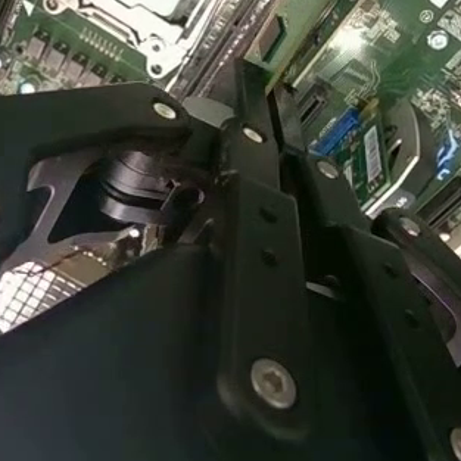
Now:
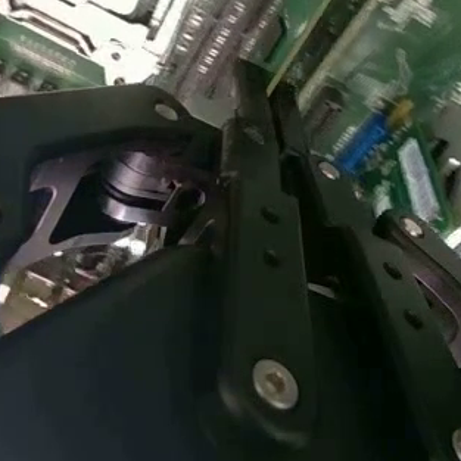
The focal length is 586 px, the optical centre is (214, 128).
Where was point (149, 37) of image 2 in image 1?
[183, 36]
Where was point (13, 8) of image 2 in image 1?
[82, 5]
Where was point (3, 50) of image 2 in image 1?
[68, 37]
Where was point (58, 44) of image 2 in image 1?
[112, 36]
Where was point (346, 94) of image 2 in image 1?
[330, 91]
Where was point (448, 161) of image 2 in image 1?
[395, 141]
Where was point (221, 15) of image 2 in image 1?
[238, 22]
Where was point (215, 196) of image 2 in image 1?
on the gripper
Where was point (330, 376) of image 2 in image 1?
on the gripper
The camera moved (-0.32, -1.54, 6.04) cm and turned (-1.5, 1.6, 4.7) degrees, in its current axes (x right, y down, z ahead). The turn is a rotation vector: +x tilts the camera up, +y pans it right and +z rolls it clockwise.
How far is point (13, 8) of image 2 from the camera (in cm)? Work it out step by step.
Match in image 1: (82, 5)
Lens distortion: small
Without the rotation = (82, 5) rotated by (1.5, -1.6, -4.7) degrees = (53, 0)
Shift in x = 53 - 13 = 40 px
Pixels from centre = 53 - 214 = -161 px
Depth = (focal length * move right - pixels from centre * move ahead) / shift = (586 * (-0.32) - (-161) * 6.04) / 40 = (-187.52 - (-972.44)) / 40 = 784.92 / 40 = 19.6 cm
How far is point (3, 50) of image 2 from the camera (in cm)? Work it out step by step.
Match in image 1: (68, 37)
Lens distortion: small
Without the rotation = (68, 37) rotated by (1.5, -1.6, -4.7) degrees = (42, 34)
Shift in x = 42 - 3 = 39 px
Pixels from centre = 42 - 214 = -172 px
Depth = (focal length * move right - pixels from centre * move ahead) / shift = (586 * (-0.32) - (-172) * 6.04) / 39 = (-187.52 - (-1038.88)) / 39 = 851.36 / 39 = 21.8 cm
